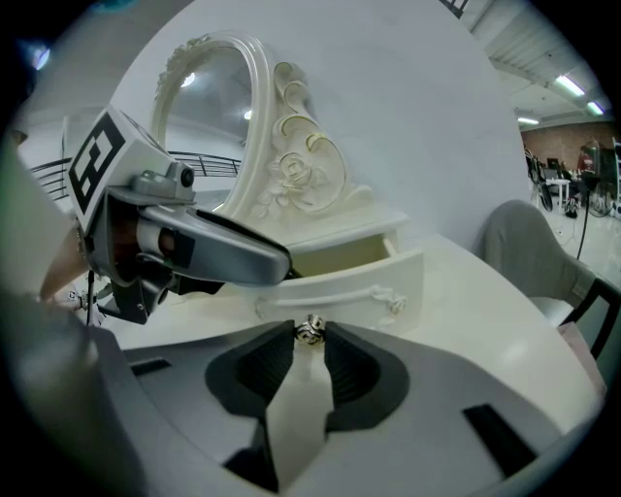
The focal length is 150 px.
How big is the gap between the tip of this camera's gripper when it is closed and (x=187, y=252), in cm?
9.0

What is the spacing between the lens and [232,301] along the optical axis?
0.879 feet

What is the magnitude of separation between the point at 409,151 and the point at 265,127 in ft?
0.889

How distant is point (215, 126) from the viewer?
291.6 centimetres

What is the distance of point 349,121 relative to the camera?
22.0 cm

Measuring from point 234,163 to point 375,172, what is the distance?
178.15 inches

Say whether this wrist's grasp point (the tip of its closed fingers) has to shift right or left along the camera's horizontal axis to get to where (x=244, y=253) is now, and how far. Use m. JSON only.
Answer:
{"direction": "left", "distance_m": 0.034}

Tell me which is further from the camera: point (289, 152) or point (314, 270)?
point (289, 152)

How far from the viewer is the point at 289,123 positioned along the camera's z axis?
0.209 m

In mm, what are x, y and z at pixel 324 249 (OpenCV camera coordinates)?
(11, 1, 141)

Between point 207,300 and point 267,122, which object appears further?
point 207,300

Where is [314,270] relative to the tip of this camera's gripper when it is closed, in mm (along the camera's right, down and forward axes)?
(9, -28, 64)

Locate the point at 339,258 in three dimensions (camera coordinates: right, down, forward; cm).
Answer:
(2.9, 1.1, 15.9)

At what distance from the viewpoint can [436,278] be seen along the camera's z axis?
15.4 cm

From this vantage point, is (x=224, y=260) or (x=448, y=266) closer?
(x=224, y=260)

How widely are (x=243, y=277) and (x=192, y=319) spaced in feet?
0.947

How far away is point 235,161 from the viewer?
3447 millimetres

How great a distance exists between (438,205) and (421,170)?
0.252 ft

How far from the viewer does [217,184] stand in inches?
130.27

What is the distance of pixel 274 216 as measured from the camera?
0.960 feet

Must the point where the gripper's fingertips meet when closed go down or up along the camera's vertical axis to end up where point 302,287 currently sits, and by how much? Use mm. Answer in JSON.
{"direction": "up", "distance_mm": 26}

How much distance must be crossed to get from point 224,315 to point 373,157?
0.397 meters

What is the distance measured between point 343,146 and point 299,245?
0.734 feet

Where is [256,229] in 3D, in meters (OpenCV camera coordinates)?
(-0.127, -0.044, 0.317)

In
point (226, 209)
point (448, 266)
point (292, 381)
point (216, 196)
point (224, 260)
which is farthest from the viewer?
point (216, 196)

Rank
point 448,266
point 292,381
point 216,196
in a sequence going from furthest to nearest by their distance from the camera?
point 216,196
point 448,266
point 292,381

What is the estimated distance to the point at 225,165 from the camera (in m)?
3.381
